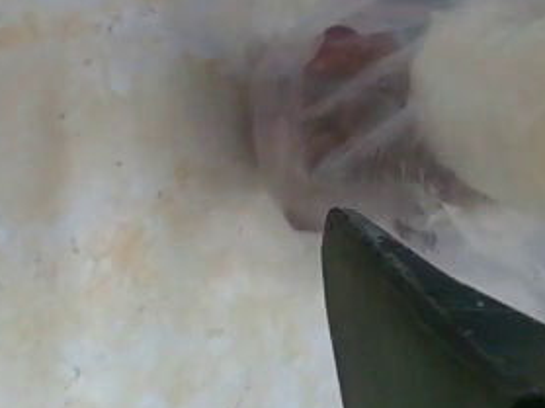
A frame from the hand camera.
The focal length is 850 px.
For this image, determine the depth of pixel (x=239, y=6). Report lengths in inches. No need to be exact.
16in.
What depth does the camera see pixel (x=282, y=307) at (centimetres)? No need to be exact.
Roughly 44cm from the viewpoint.
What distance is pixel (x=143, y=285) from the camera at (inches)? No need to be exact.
Close to 14in.
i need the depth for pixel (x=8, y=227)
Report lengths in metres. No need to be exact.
The camera is 0.29m from pixel (x=8, y=227).
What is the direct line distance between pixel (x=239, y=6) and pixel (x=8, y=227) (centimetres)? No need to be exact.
Best guess: 18cm.
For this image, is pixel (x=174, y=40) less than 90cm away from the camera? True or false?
True.
